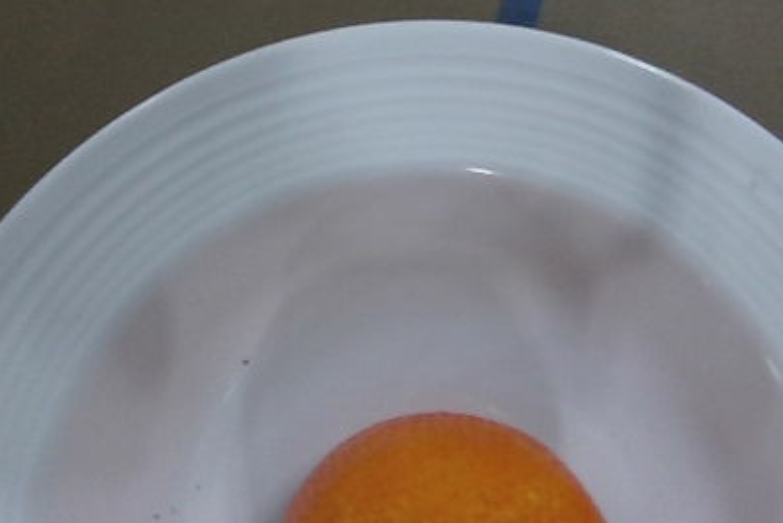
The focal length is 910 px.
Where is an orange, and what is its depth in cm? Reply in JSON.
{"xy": [433, 502], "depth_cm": 15.6}
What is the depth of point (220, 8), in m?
0.224
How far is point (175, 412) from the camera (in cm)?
19.1
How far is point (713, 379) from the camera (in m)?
0.190
